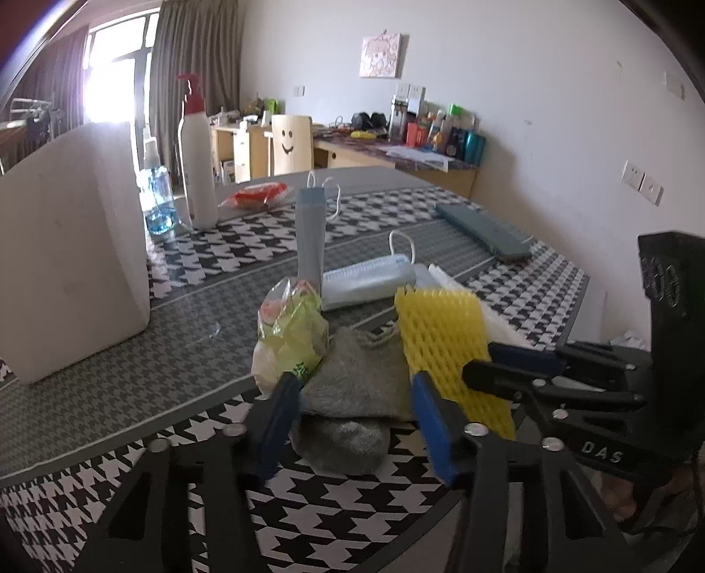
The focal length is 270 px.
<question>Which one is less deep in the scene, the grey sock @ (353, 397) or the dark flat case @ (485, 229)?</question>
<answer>The grey sock @ (353, 397) and the dark flat case @ (485, 229) differ in depth, and the closer of them is the grey sock.</answer>
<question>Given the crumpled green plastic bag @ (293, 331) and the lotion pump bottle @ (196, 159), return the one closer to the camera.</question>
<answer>Out of the crumpled green plastic bag @ (293, 331) and the lotion pump bottle @ (196, 159), closest to the camera is the crumpled green plastic bag.</answer>
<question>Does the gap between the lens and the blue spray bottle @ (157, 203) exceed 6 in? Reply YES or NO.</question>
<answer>YES</answer>
